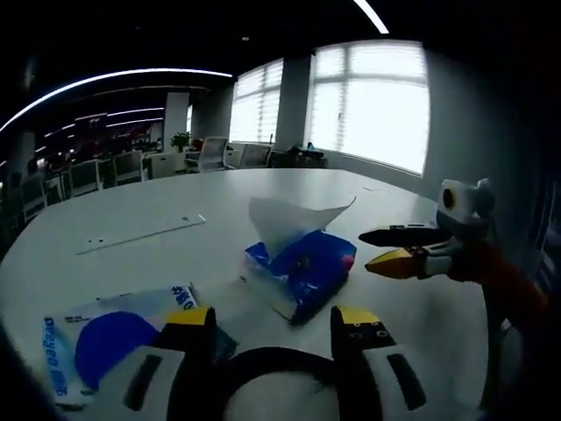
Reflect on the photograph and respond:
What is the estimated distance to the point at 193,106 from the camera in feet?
15.293

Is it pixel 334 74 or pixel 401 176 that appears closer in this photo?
pixel 401 176

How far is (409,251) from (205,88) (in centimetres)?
585.1

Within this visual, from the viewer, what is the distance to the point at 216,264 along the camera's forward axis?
0.813 feet

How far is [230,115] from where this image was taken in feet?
12.554

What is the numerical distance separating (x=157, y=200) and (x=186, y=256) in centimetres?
33.3

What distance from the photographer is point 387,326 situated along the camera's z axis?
0.161 metres

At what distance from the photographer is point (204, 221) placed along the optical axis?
1.219 feet

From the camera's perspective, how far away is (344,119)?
2033 mm

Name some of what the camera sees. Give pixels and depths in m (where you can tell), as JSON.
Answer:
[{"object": "black cable coil", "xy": [263, 373]}, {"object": "flat blue-and-white pouch", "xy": [96, 338]}, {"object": "long white strip", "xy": [140, 234], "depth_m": 0.287}, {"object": "pack", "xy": [302, 267], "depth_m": 0.197}]

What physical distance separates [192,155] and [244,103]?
1877mm

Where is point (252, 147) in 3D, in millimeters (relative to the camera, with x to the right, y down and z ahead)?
(-325, -964, 2237)

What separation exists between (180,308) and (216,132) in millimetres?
5133

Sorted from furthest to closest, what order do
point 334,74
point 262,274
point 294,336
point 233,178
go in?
1. point 334,74
2. point 233,178
3. point 262,274
4. point 294,336

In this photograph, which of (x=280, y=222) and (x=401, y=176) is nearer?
(x=280, y=222)

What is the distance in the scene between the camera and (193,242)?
29.2 centimetres

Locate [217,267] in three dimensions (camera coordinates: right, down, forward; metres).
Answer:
(-0.082, 0.063, 0.241)

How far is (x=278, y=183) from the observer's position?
2.505ft
